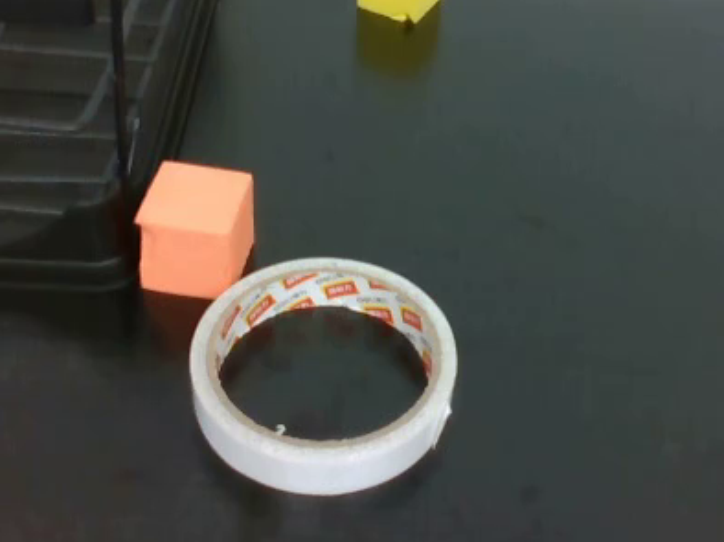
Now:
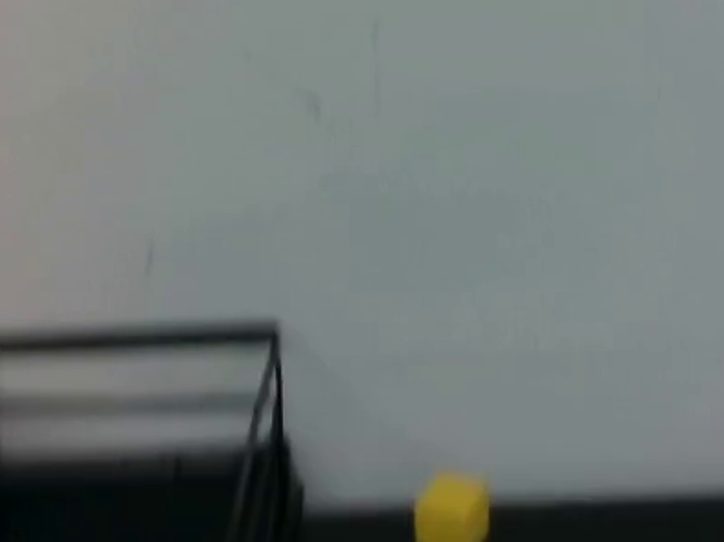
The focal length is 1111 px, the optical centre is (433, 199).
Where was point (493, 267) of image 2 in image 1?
out of view
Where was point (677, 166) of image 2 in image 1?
out of view
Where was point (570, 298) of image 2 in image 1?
out of view
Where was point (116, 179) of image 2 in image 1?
out of view
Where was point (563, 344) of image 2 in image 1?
out of view
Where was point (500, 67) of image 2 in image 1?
out of view
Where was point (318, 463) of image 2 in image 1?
out of view
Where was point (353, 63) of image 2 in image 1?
out of view
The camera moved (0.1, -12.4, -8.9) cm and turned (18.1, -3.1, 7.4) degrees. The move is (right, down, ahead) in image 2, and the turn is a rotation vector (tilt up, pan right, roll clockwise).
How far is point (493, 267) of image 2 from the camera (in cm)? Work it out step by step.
Same point in image 1: out of view, so can't triangulate
Depth ≈ 67.1 cm
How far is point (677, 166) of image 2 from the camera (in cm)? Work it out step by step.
Same point in image 1: out of view, so can't triangulate
Depth ≈ 63.9 cm
